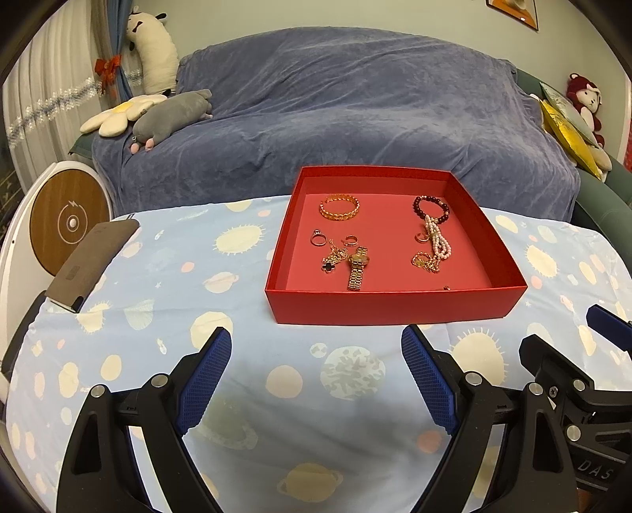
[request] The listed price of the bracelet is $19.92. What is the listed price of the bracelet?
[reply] $19.92
[request] Which object lies further away from the lens, the surface at column 116, row 236 or the surface at column 143, row 215?
[reply] surface at column 143, row 215
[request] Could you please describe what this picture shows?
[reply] Two black gripper arms with blue pads extend over a table with a space-themed cloth, on which a shallow red box of jewellery sits in front of a sofa draped in a grey-blue cover.
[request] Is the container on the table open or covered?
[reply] It is open, with no lid on it.
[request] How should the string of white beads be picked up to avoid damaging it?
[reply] Gently, without pulling or snagging.
